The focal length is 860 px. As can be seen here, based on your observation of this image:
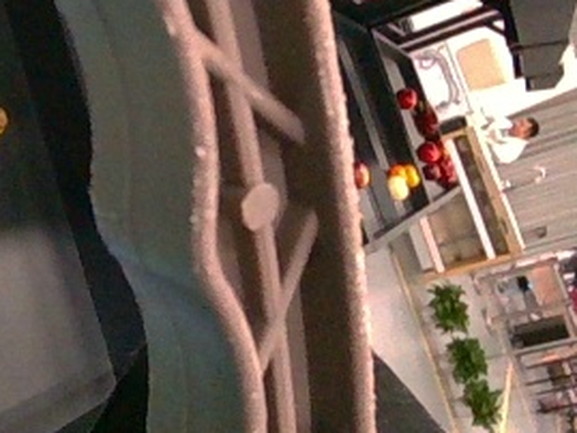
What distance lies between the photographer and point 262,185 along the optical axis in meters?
0.066

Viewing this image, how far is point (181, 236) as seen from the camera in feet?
0.207

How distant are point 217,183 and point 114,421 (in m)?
0.023

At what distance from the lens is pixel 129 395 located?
7.5 centimetres

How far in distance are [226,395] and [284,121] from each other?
0.070ft

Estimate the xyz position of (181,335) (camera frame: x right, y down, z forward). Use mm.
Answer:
(-8, 9, 66)

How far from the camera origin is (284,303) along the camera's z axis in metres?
0.069

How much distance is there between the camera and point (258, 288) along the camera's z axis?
67 millimetres

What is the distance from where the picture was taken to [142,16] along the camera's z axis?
0.199 feet

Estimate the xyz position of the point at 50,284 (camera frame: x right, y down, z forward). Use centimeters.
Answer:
(-25.2, 7.2, 89.1)

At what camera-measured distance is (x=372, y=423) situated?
0.230ft

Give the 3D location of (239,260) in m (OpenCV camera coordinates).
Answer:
(-0.004, 0.003, 0.067)

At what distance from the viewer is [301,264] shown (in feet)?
0.228

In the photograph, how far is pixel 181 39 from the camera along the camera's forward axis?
0.199ft

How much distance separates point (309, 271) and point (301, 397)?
10 mm
